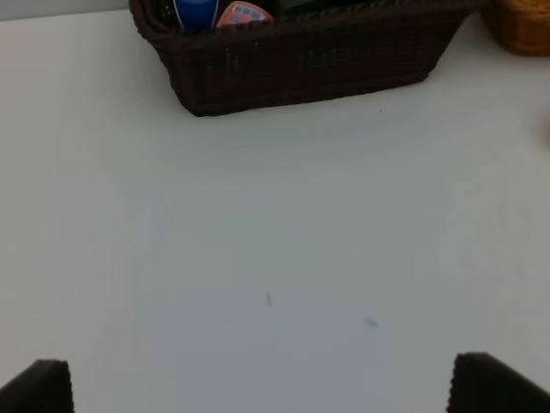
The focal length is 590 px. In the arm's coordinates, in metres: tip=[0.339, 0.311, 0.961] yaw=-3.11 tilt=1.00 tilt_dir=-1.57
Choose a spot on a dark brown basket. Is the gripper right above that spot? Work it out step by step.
Dark brown basket: at (365, 48)
Spot straight below the gripper: below the picture
Error right in the picture: about 0.104 m
Error up in the picture: about 0.334 m
Picture right, in the arm's axes = (cos(yaw), sin(yaw)) = (cos(-3.11), sin(-3.11)) = (-1.000, -0.032)
Picture up, in the arm's axes = (-sin(yaw), cos(yaw)) = (0.032, -1.000)
Move = error right * picture right + error up * picture up = 0.104 * (-1.000, -0.032) + 0.334 * (0.032, -1.000) = (-0.093, -0.337) m
Target = tip + move = (0.339, 0.311) + (-0.093, -0.337) = (0.246, -0.026) m
Distance to move = sqrt((-0.093)^2 + (-0.337)^2) = 0.350 m
Lined up (within 0.02 m)? 0.350 >= 0.02, so no
